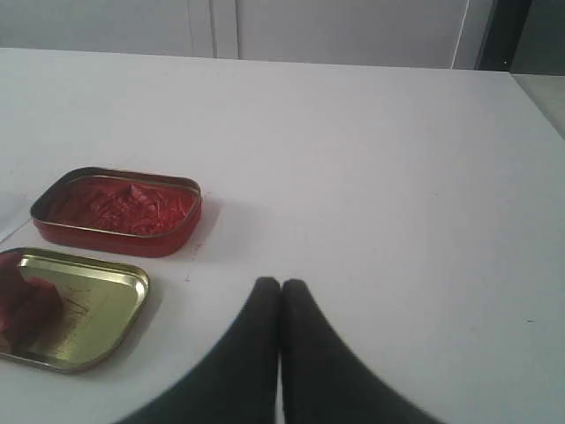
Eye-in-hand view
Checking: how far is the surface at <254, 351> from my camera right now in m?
0.075 metres.
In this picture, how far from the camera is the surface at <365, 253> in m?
0.354 metres.
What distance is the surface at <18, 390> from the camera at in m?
0.266 metres.
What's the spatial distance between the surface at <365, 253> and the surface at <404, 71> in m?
0.396 metres.
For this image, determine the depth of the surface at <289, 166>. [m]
0.453 metres.
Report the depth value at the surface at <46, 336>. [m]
0.293 metres.
